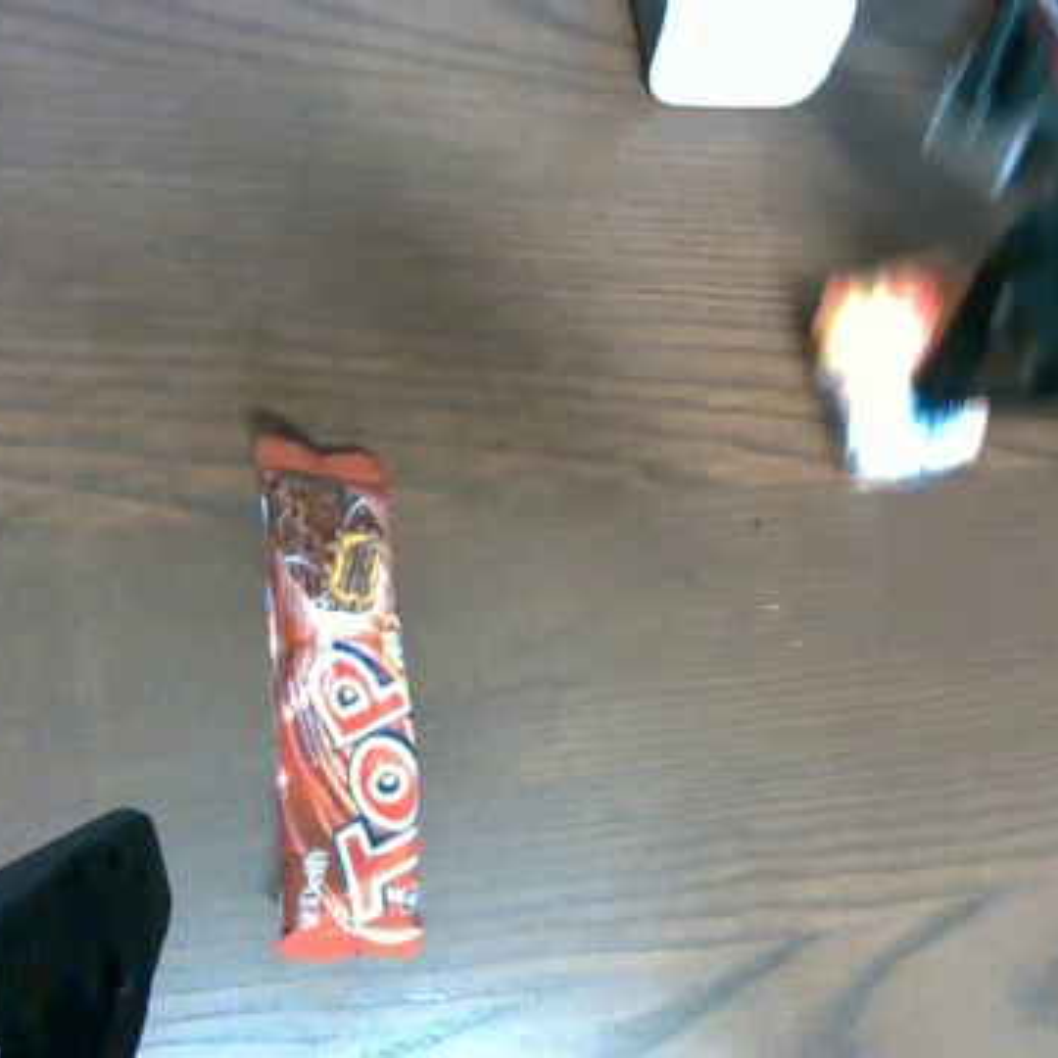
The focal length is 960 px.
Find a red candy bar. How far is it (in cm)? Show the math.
Position in the image: (336, 706)
Endpoints: (327, 444), (355, 957)
Apparent span = √((355 - 327)² + (957 - 444)²) = 514 px
Actual span ≈ 18.1 cm
Distance from the camera = focal length · actual span / apparent span = 960 · 18.1 / 514 = 33.8 cm
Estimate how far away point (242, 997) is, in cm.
31.2
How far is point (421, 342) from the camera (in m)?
0.384
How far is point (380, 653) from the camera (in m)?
0.327
